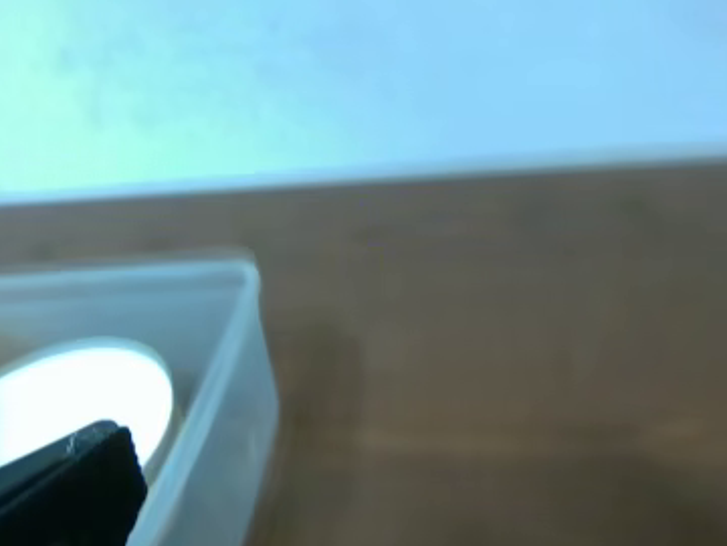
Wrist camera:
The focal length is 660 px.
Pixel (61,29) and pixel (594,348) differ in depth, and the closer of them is pixel (594,348).
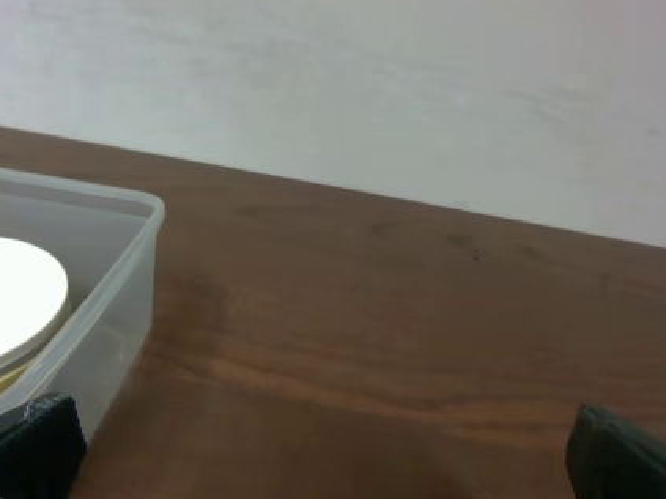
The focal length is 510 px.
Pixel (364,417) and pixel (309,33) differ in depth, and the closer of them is pixel (364,417).
